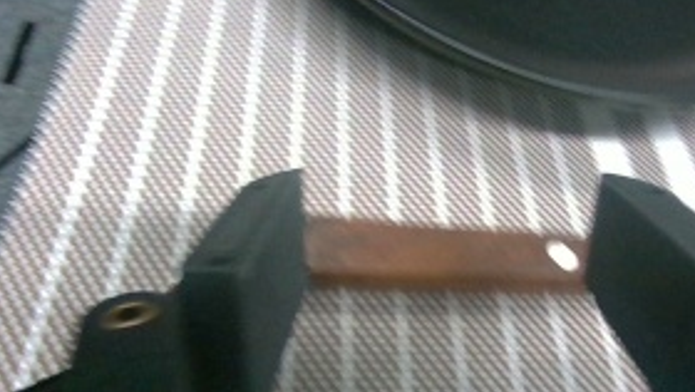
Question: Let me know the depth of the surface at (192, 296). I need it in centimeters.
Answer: 7.1 cm

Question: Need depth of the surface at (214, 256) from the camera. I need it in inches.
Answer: 2.9 in

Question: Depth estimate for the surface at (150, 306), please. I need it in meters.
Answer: 0.070 m

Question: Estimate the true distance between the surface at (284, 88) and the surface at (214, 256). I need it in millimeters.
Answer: 97 mm

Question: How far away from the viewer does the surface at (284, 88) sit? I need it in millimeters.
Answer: 162 mm

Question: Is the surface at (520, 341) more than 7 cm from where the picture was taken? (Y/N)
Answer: Y

